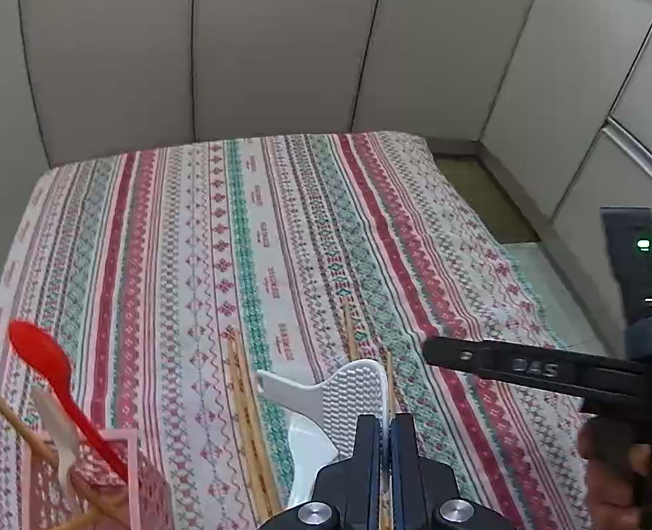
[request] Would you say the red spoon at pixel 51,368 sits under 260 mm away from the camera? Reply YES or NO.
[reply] YES
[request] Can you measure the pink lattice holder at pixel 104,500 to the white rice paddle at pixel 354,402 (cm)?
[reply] 20.0
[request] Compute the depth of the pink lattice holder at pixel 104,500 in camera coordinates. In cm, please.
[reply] 21.7
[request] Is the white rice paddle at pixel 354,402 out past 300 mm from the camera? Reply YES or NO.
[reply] NO
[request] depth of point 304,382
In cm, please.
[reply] 35.1
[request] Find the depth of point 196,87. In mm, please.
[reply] 918
